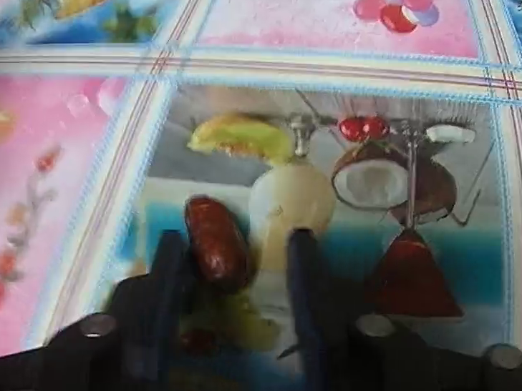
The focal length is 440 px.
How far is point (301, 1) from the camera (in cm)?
20.1
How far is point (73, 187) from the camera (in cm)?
15.7
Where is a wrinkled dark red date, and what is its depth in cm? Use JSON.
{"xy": [220, 248], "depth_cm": 11.8}
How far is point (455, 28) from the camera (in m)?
0.17
